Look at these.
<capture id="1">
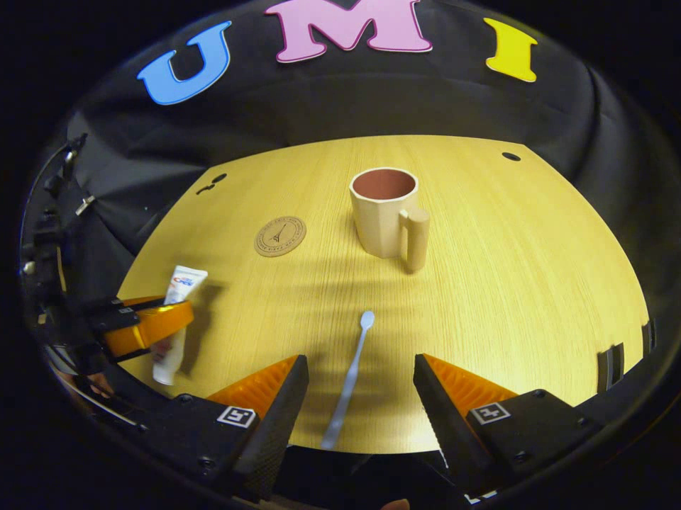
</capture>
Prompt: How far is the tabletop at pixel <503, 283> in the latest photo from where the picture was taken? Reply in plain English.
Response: Somewhere near 8.8 inches.

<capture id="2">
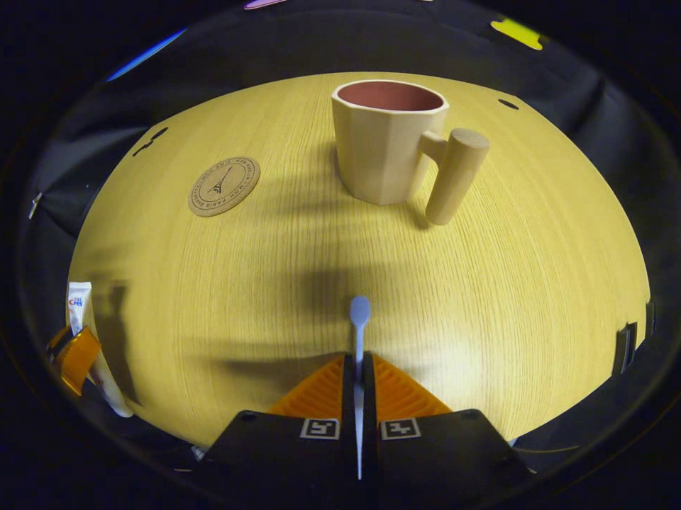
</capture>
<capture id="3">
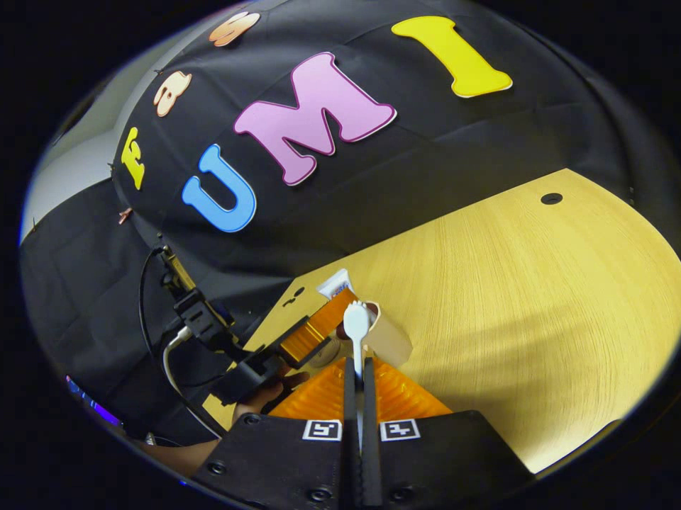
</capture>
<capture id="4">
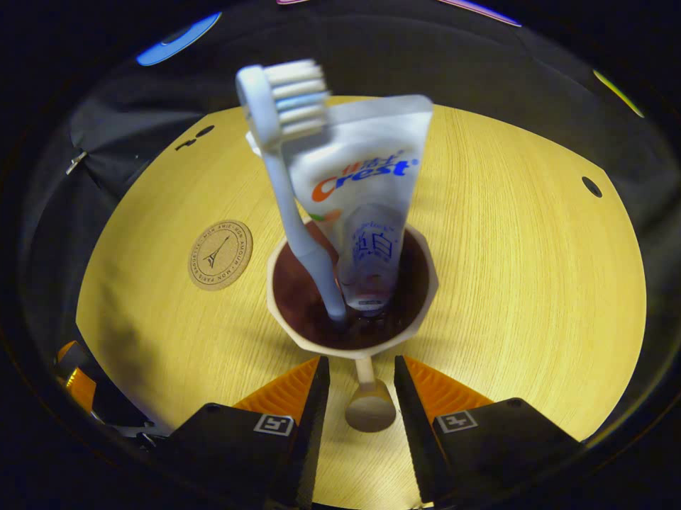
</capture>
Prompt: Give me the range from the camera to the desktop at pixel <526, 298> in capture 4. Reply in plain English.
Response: The desktop at pixel <526, 298> in capture 4 sits about 6.2 inches away.

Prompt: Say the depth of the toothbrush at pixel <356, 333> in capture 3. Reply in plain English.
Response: About 5.5 inches from the camera.

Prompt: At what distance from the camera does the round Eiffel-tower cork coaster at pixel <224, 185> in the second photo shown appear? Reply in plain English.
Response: 8.5 inches or so.

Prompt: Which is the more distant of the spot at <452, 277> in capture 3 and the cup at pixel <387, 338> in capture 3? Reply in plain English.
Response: Probably the spot at <452, 277> in capture 3.

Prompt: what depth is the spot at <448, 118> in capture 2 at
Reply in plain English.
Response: Close to 9.6 inches.

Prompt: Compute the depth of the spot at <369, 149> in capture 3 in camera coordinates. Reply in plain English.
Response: About 18.9 inches.

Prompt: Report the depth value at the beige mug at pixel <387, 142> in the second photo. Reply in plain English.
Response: Approximately 4.7 inches.

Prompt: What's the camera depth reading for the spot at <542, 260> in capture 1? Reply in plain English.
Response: 8.9 inches or so.

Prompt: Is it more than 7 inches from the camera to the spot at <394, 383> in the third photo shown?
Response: No.

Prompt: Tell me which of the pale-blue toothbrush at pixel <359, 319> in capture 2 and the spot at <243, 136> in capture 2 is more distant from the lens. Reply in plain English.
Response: The spot at <243, 136> in capture 2 sits farther back.

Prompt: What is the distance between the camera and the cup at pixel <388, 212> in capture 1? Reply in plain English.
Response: Roughly 8.9 inches from the viewpoint.

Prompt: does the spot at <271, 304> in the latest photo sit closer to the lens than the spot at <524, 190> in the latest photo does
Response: Yes.

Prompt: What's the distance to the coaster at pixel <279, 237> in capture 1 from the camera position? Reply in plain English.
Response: That's 14.0 inches.

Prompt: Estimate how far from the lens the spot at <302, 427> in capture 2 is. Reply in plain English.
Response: That's 2.4 inches.

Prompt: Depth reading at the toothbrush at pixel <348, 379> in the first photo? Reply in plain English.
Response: 7.7 inches or so.

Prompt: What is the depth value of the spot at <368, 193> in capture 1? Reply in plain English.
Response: 10.8 inches, roughly.

